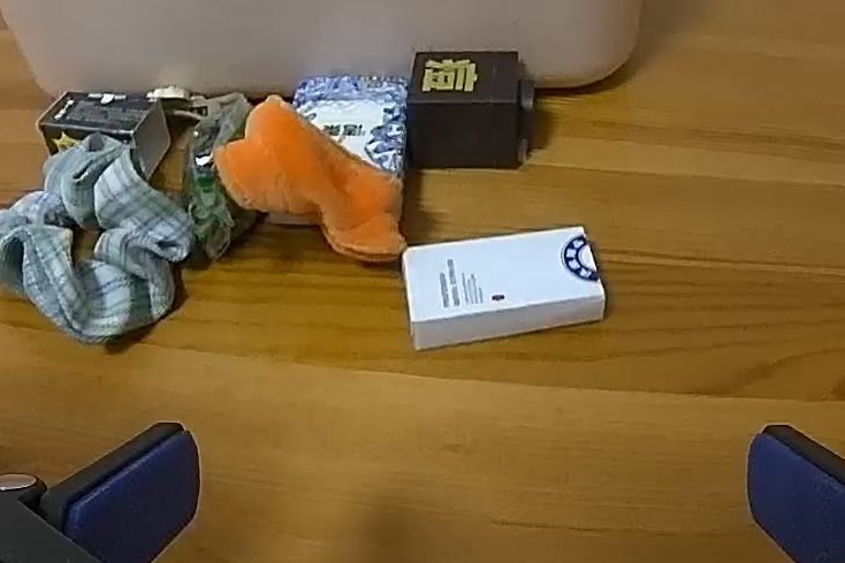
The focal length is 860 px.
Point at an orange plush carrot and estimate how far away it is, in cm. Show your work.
Pixel: (313, 175)
Edges: (239, 138), (402, 250)
Span in the image = sqrt((402 - 239)^2 + (250 - 138)^2) = 198 px
True span ≈ 6.2 cm
Distance = focal length * true span / span in the image = 860 * 6.2 / 198 = 26.9 cm
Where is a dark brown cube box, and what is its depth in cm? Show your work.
Pixel: (469, 108)
Edges: (406, 110), (533, 110)
Span in the image = 533 - 406 = 127 px
True span ≈ 4.6 cm
Distance = focal length * true span / span in the image = 860 * 4.6 / 127 = 31.1 cm
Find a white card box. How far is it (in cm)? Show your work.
Pixel: (503, 287)
Edges: (406, 299), (599, 275)
Span in the image = sqrt((599 - 406)^2 + (299 - 275)^2) = 194 px
True span ≈ 5.9 cm
Distance = focal length * true span / span in the image = 860 * 5.9 / 194 = 26.2 cm
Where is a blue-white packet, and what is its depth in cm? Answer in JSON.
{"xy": [356, 108], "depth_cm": 31.3}
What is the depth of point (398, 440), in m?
0.24
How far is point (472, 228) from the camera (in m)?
0.30
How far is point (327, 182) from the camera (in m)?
0.25
